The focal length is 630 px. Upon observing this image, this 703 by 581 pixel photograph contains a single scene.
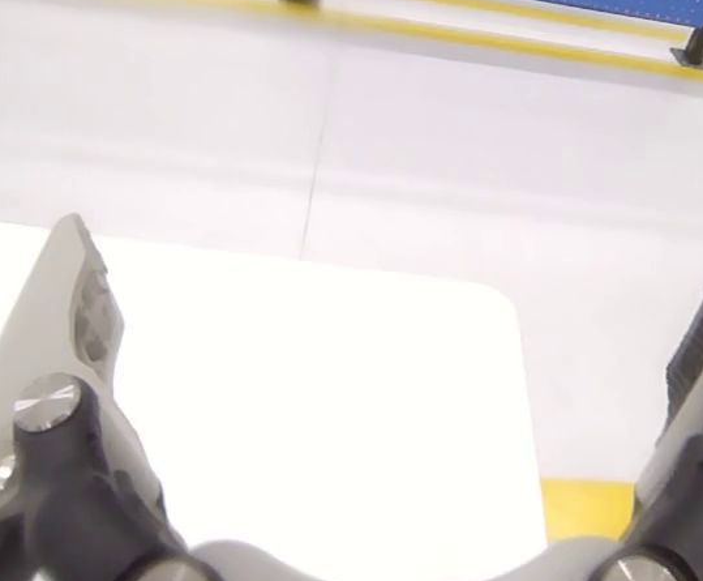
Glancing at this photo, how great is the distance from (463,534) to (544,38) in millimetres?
1964

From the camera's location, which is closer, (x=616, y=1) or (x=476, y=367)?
(x=476, y=367)

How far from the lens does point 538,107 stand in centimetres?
173.3

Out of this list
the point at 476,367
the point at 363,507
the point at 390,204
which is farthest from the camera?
the point at 390,204

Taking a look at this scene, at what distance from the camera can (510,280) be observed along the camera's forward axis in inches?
52.90

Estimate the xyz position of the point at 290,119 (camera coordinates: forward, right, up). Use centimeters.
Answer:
(160.8, -16.5, 44.2)

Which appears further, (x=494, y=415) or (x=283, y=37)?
(x=283, y=37)

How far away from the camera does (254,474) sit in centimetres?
39.5

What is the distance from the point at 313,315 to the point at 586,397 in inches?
35.08

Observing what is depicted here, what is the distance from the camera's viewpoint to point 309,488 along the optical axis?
15.43 inches

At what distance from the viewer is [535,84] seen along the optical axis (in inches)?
71.03

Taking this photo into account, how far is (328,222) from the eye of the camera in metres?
1.41

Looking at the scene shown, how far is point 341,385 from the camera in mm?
435

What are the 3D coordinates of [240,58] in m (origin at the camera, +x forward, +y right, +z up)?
(1.751, -0.324, 0.660)

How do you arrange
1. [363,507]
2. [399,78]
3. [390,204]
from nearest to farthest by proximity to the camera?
[363,507] → [390,204] → [399,78]

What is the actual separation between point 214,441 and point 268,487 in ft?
0.14

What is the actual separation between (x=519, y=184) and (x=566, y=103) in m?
0.42

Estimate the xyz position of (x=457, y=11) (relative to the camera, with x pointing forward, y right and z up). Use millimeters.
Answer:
(2017, 351, 955)

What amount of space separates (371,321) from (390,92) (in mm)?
1381

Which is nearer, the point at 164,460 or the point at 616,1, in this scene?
the point at 164,460

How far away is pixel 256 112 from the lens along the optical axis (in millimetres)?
1618

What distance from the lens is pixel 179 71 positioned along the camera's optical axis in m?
1.70

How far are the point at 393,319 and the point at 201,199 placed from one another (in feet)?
3.44
